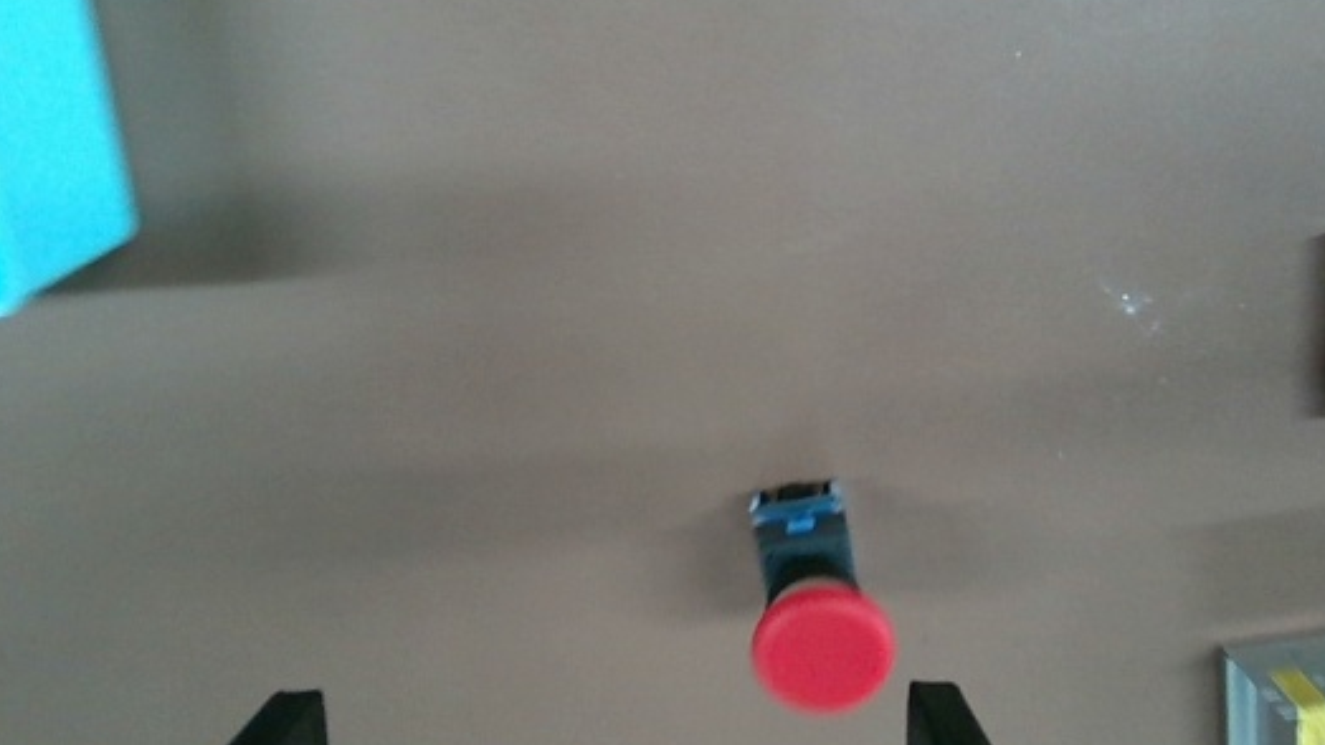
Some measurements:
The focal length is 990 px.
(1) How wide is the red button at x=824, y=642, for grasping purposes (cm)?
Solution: Approx. 3.8 cm
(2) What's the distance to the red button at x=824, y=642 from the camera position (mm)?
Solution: Approx. 264 mm
